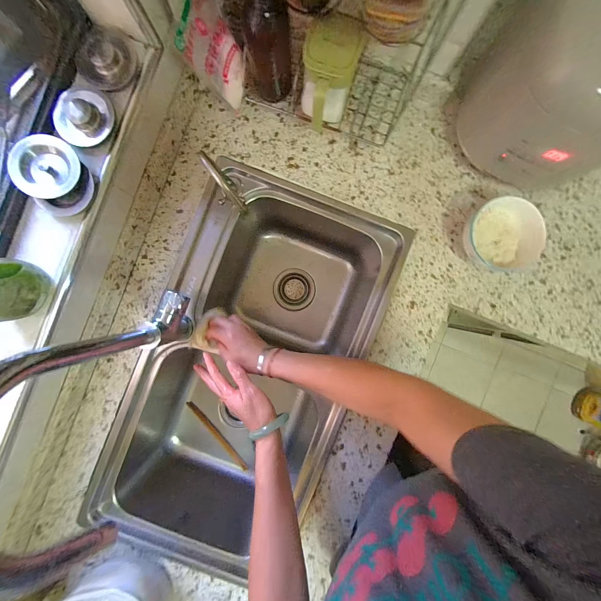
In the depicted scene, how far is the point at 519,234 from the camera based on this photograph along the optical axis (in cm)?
45.3

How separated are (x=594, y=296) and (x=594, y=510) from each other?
54.7 cm

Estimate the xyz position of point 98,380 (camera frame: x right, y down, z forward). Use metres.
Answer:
(-0.384, 0.152, 0.493)

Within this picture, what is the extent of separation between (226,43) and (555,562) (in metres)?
0.65

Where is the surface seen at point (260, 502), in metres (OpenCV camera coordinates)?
(-0.056, 0.278, 0.355)

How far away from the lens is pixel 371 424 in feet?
1.63

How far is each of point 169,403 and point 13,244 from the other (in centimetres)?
45.1

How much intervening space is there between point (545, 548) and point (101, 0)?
693mm

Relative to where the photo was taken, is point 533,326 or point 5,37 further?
point 533,326

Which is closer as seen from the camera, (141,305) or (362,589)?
(362,589)

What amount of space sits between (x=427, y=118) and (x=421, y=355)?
0.45m

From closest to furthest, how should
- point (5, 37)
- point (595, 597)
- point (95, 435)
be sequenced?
1. point (595, 597)
2. point (5, 37)
3. point (95, 435)

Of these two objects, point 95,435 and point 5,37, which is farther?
point 95,435

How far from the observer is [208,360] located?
0.43 m

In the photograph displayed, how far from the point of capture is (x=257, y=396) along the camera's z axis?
15.17 inches

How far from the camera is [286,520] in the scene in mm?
350

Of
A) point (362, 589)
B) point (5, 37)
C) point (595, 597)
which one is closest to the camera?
point (595, 597)

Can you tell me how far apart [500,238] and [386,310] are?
0.23 meters

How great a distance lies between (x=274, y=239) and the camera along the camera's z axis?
672mm

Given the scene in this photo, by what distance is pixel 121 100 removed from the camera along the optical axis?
0.38 metres

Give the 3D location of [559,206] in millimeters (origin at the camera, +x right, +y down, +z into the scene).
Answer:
(494, -180, 495)

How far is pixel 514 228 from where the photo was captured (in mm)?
453

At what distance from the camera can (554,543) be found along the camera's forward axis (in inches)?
5.95
